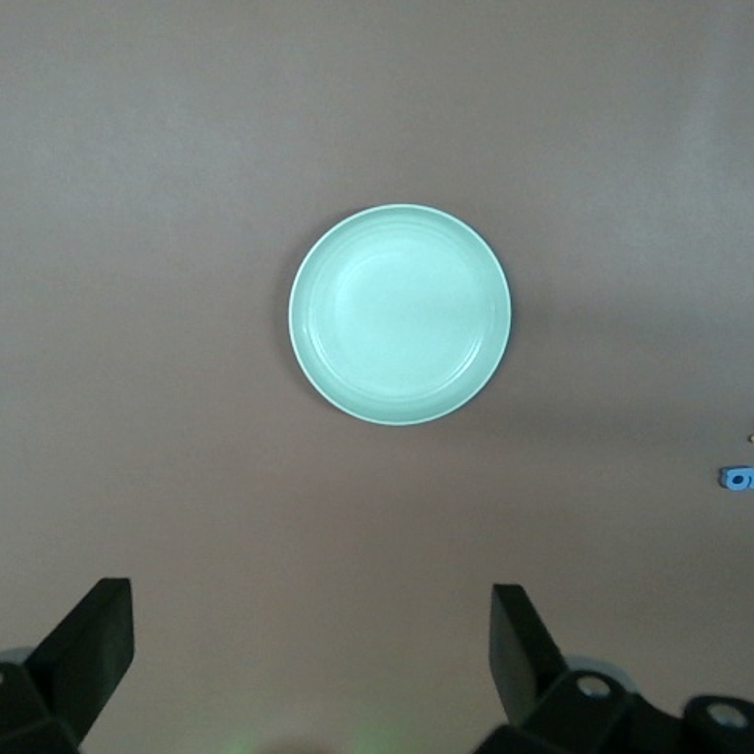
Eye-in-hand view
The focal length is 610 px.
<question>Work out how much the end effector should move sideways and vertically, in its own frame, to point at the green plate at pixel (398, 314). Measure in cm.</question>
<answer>Move the gripper 5.3 cm to the right and 9.0 cm up.</answer>
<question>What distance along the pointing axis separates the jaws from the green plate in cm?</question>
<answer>41.3 cm in the pointing direction.</answer>
